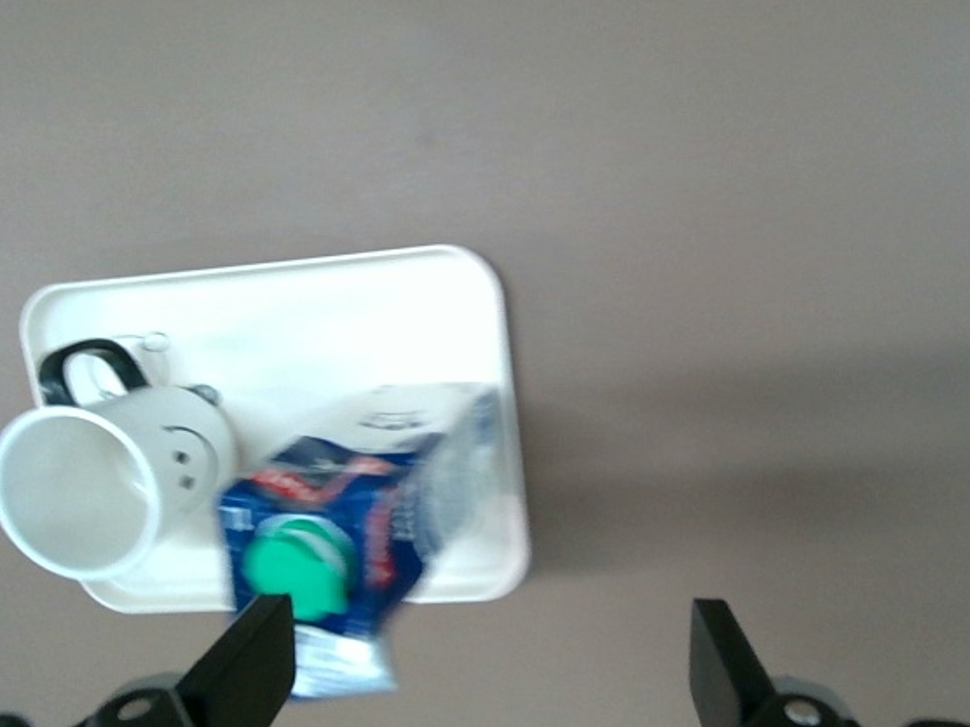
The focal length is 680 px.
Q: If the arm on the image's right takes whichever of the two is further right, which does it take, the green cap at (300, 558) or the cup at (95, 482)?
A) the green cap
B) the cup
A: A
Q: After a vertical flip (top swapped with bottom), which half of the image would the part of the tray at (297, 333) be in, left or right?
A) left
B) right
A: A
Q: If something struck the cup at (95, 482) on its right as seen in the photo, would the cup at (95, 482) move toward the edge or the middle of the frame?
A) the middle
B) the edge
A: B
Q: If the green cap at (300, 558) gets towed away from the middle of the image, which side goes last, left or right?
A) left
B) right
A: B
